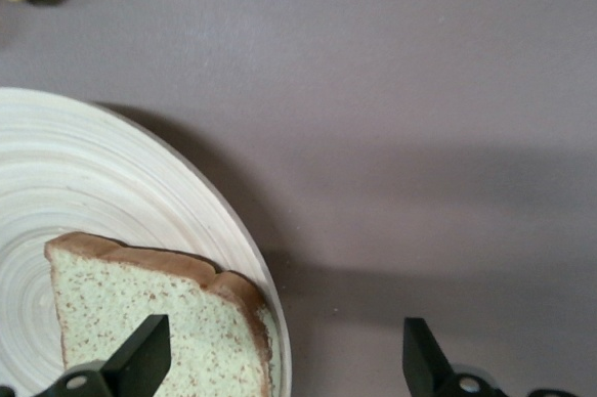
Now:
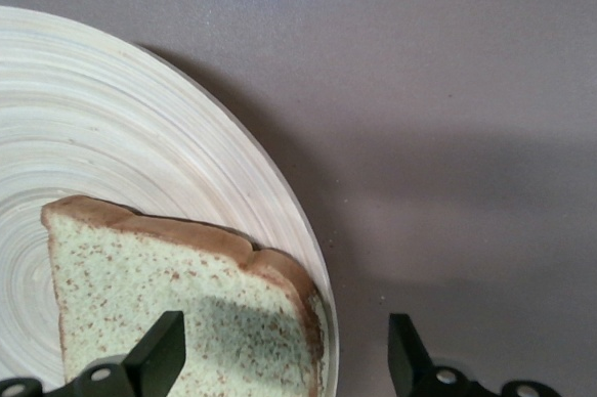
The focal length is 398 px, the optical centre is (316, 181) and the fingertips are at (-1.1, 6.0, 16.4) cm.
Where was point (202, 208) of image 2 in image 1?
[175, 239]
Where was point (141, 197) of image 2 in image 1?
[126, 232]
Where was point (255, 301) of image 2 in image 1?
[214, 315]
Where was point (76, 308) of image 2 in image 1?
[74, 327]
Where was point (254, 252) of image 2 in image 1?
[216, 274]
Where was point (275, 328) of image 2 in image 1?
[231, 337]
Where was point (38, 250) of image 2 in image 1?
[43, 279]
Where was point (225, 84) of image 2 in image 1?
[192, 134]
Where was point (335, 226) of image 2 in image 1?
[292, 249]
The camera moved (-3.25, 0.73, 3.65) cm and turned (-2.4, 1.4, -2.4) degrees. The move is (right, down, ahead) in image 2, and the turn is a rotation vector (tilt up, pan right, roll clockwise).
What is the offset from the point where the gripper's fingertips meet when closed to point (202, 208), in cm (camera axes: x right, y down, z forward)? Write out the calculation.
In image 1: (175, 239)
Lens distortion: small
Without the rotation = (175, 239) rotated by (2.4, -1.4, 2.4) degrees = (163, 216)
Disparity in x = 163 - 202 = -39 px
Pixels from centre = 163 - 316 = -153 px
Depth = (focal length × move right - pixels from centre × move ahead) / disparity = (398 × (-3.25) - (-153) × 3.65) / (-39) = (-1293.5 - (-558.45)) / (-39) = -735.05 / (-39) = 18.8 cm
Right of the camera = (x - centre x) × depth / focal length = (202 - 316) × 18.8 / 398 = -5.4 cm
Down from the camera = (y - centre y) × depth / focal length = (208 - 181) × 18.8 / 398 = 1.3 cm
From the fingertips = (right, down, depth) - fingertips = (-5.4, 1.3, 18.8) - (-1.1, 6.0, 16.4) = (-4.3, -4.7, 2.4) cm
Between the fingers? no
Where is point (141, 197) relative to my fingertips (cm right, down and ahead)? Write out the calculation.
In image 1: (126, 232)
Lens distortion: small
Without the rotation = (126, 232) rotated by (2.4, -1.4, 2.4) degrees = (113, 207)
Disparity in x = 113 - 141 = -28 px
Pixels from centre = 113 - 316 = -203 px
Depth = (focal length × move right - pixels from centre × move ahead) / disparity = (398 × (-3.25) - (-203) × 3.65) / (-28) = (-1293.5 - (-740.95)) / (-28) = -552.55 / (-28) = 19.7 cm
Right of the camera = (x - centre x) × depth / focal length = (141 - 316) × 19.7 / 398 = -8.7 cm
Down from the camera = (y - centre y) × depth / focal length = (197 - 181) × 19.7 / 398 = 0.8 cm
From the fingertips = (right, down, depth) - fingertips = (-8.7, 0.8, 19.7) - (-1.1, 6.0, 16.4) = (-7.6, -5.2, 3.3) cm
Between the fingers? no
